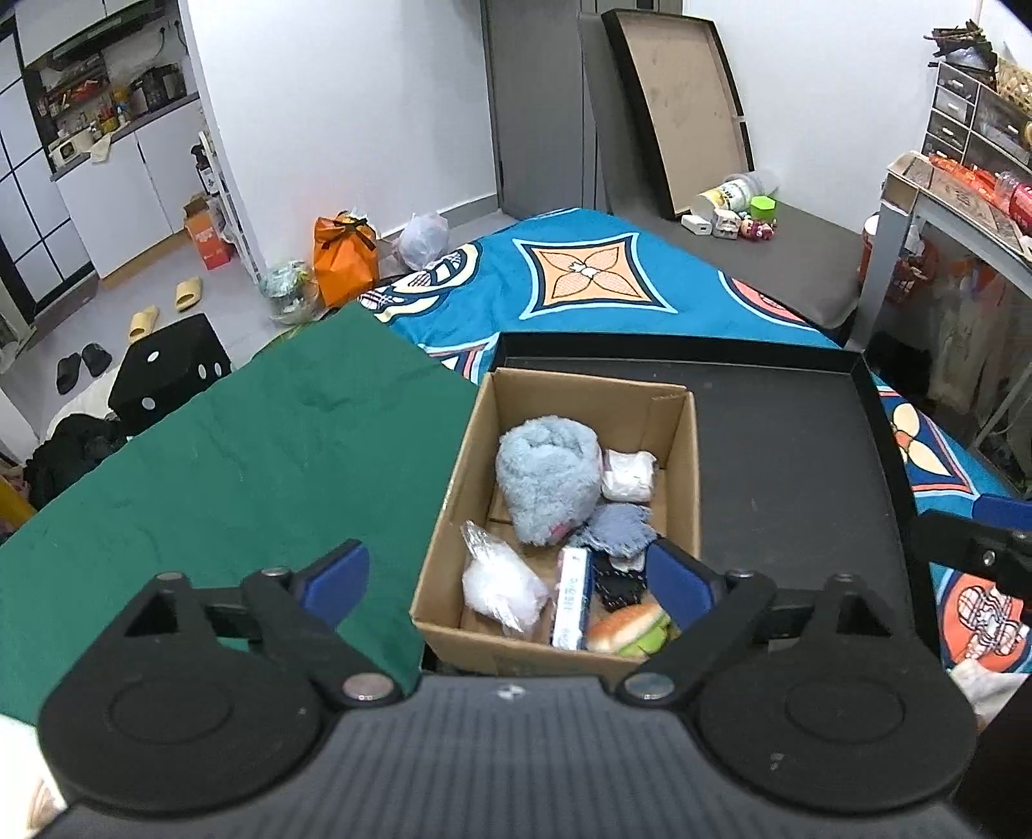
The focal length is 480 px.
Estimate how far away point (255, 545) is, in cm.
39.7
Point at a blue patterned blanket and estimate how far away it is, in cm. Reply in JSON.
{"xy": [567, 269], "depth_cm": 61.9}
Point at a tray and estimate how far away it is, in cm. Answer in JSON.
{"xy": [807, 496], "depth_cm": 37.3}
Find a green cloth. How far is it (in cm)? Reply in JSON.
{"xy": [335, 438], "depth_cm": 47.3}
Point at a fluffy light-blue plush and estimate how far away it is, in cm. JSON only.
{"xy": [549, 458], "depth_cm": 33.1}
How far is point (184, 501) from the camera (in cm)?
43.1
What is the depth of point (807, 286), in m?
0.62
